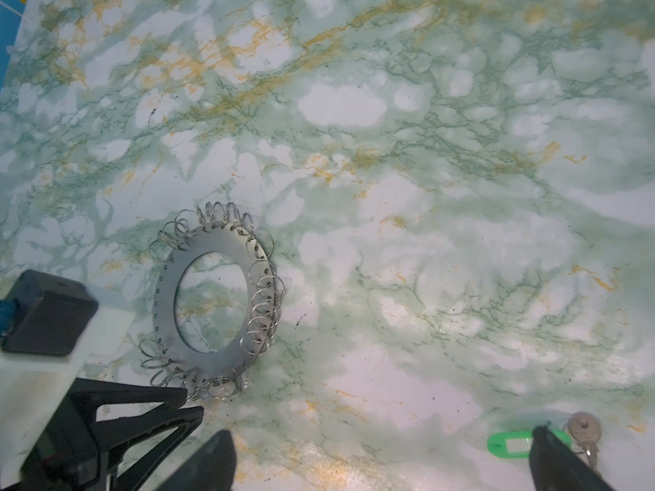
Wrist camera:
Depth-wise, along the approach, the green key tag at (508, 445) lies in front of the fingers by 72 mm.
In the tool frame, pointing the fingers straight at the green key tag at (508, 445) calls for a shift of 82 mm to the right and 97 mm down.
